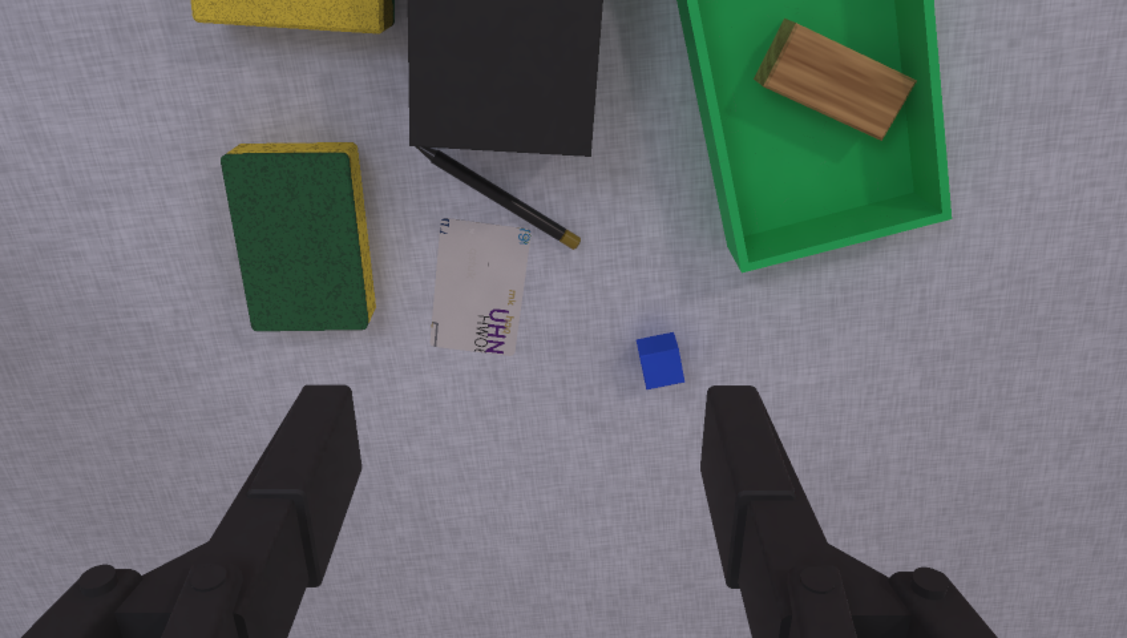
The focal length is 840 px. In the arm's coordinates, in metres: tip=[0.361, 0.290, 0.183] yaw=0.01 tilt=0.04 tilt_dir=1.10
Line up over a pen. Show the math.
Pen: at (501, 197)
Going straight down, the gripper lands at: (541, 133)
Gap right in the image ≈ -0.025 m
Gap up in the image ≈ -0.054 m
Image right, in the arm's axes = (cos(yaw), sin(yaw)) = (cos(0.01), sin(0.01)) = (1.000, 0.010)
Image up, in the arm's axes = (-sin(yaw), cos(yaw)) = (-0.010, 1.000)
Move = gap right × image right + gap up × image up = -0.025 × (1.000, 0.010) + (-0.054) × (-0.010, 1.000) = (-0.024, -0.054) m
Target = tip + move = (0.361, 0.290) + (-0.024, -0.054) = (0.337, 0.236) m
Length of the move = √((-0.024)² + (-0.054)²) = 0.059 m
Lined up already (within 0.02 m)? 0.059 ≥ 0.02, so no
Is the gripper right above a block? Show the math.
Block: at (833, 80)
Going straight down, the gripper lands at: (541, 133)
Gap right in the image ≈ 0.151 m
Gap up in the image ≈ 0.015 m
Image right, in the arm's axes = (cos(yaw), sin(yaw)) = (cos(0.01), sin(0.01)) = (1.000, 0.010)
Image up, in the arm's axes = (-sin(yaw), cos(yaw)) = (-0.010, 1.000)
Move = gap right × image right + gap up × image up = 0.151 × (1.000, 0.010) + 0.015 × (-0.010, 1.000) = (0.151, 0.017) m
Target = tip + move = (0.361, 0.290) + (0.151, 0.017) = (0.512, 0.307) m
Length of the move = √(0.151² + 0.017²) = 0.152 m
Lined up (within 0.02 m)? 0.152 ≥ 0.02, so no
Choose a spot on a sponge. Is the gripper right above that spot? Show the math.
Sponge: at (301, 235)
Going straight down, the gripper lands at: (541, 133)
Gap right in the image ≈ -0.137 m
Gap up in the image ≈ -0.069 m
Image right, in the arm's axes = (cos(yaw), sin(yaw)) = (cos(0.01), sin(0.01)) = (1.000, 0.010)
Image up, in the arm's axes = (-sin(yaw), cos(yaw)) = (-0.010, 1.000)
Move = gap right × image right + gap up × image up = -0.137 × (1.000, 0.010) + (-0.069) × (-0.010, 1.000) = (-0.136, -0.070) m
Target = tip + move = (0.361, 0.290) + (-0.136, -0.070) = (0.225, 0.220) m
Length of the move = √((-0.136)² + (-0.070)²) = 0.153 m
Lined up (within 0.02 m)? 0.153 ≥ 0.02, so no
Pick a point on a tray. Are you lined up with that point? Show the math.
Tray: at (806, 152)
Going straight down, the gripper lands at: (541, 133)
Gap right in the image ≈ 0.150 m
Gap up in the image ≈ -0.029 m
Image right, in the arm's axes = (cos(yaw), sin(yaw)) = (cos(0.01), sin(0.01)) = (1.000, 0.010)
Image up, in the arm's axes = (-sin(yaw), cos(yaw)) = (-0.010, 1.000)
Move = gap right × image right + gap up × image up = 0.150 × (1.000, 0.010) + (-0.029) × (-0.010, 1.000) = (0.150, -0.028) m
Target = tip + move = (0.361, 0.290) + (0.150, -0.028) = (0.511, 0.262) m
Length of the move = √(0.150² + (-0.028)²) = 0.153 m
Lined up (within 0.02 m)? 0.153 ≥ 0.02, so no
